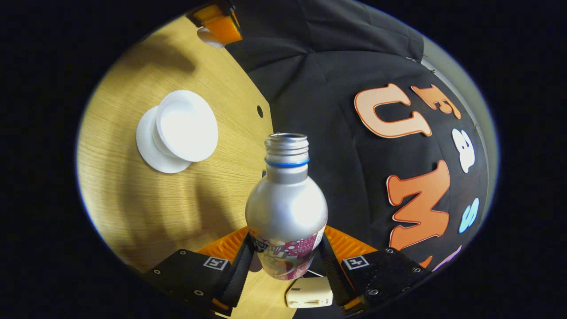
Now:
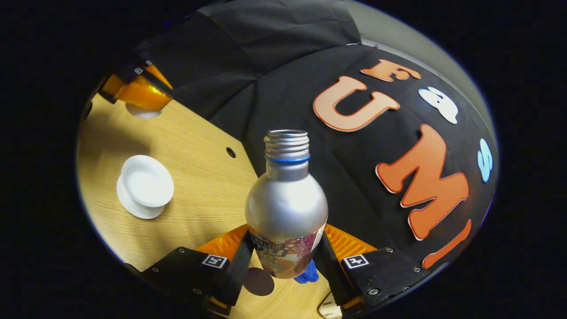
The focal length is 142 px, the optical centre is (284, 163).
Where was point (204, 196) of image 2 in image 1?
[229, 153]
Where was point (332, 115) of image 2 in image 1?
[369, 114]
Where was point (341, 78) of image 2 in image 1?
[390, 85]
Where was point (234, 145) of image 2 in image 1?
[263, 105]
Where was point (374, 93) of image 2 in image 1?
[414, 112]
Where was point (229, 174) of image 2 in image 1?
[254, 135]
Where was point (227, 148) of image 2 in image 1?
[258, 106]
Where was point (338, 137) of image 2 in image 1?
[368, 136]
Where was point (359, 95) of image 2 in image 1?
[400, 107]
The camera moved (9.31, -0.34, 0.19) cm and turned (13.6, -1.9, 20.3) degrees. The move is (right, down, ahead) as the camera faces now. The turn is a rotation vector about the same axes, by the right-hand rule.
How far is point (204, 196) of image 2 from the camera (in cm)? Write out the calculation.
Same point in image 1: (229, 153)
Lens distortion: too large to triangulate
Depth ≈ 29.8 cm
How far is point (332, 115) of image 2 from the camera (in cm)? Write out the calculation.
Same point in image 1: (369, 114)
Lens distortion: too large to triangulate
Depth ≈ 47.3 cm
